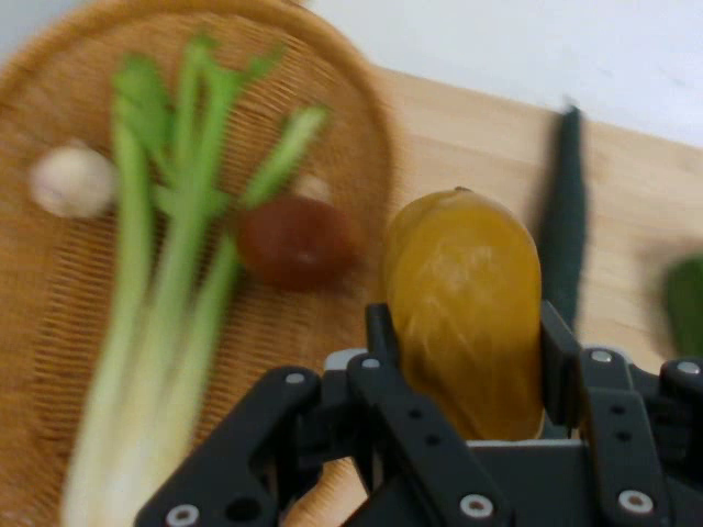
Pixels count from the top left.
1. which is deeper the spot at pixel (270, 110) or the spot at pixel (243, 439)
The spot at pixel (270, 110)
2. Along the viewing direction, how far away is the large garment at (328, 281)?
No large garment in view, so I can't say.
3. Would you say the long dark cucumber sits under 10 inches away from the camera? Reply YES or NO.
NO
4. How far do you reckon the spot at pixel (276, 86) is from the celery stalk at (165, 298)?
Around 6.2 inches
5. Who is nearer to the camera, the spot at pixel (131, 289) or the mango?
The mango
